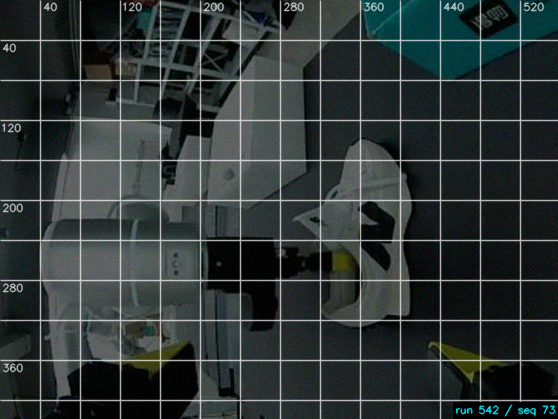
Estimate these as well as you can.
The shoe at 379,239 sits 0.43 m from the camera.
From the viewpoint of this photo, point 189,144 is 1.76 m away.
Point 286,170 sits 0.73 m from the camera.
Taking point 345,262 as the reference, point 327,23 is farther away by 1.89 m.
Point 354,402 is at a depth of 0.50 m.
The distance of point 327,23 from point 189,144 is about 1.56 m.
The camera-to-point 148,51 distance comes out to 3.46 m.
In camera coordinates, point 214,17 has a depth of 3.24 m.
